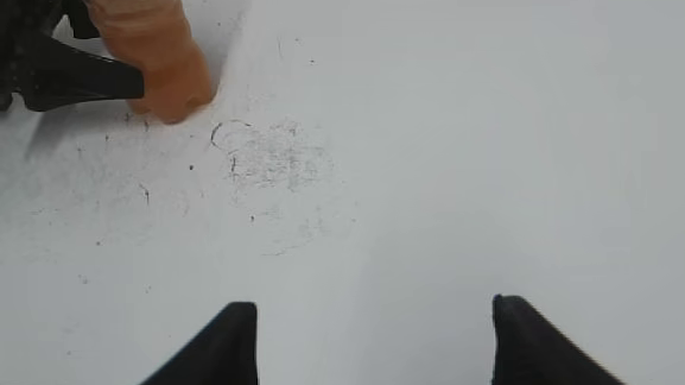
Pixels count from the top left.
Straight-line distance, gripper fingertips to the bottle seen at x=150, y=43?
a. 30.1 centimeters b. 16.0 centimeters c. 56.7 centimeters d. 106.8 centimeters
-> a.
